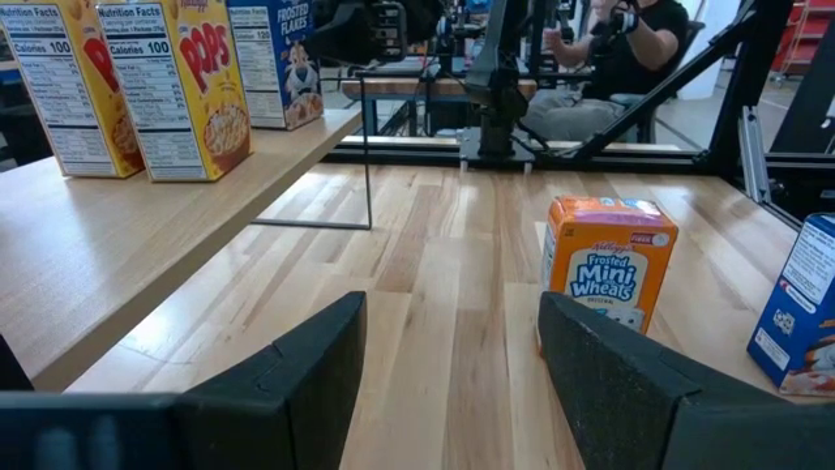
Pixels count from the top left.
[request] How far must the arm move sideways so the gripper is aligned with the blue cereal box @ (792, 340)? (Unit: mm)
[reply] 244 mm to the right
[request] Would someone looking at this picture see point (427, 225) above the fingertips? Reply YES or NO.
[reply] YES
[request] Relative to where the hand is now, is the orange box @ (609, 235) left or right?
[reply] right
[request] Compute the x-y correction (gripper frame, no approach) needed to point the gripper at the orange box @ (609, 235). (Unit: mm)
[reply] 114 mm to the right; 37 mm down
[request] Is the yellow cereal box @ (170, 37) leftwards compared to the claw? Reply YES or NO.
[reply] YES
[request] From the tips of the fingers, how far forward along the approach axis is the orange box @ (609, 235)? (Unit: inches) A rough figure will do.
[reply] 6 in
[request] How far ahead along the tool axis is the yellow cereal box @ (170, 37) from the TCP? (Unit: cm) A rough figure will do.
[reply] 15 cm
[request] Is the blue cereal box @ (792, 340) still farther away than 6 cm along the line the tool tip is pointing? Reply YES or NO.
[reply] YES
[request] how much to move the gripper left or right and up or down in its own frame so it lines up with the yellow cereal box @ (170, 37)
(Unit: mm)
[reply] 146 mm to the left; 81 mm up
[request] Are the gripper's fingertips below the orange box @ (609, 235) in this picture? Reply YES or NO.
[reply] YES
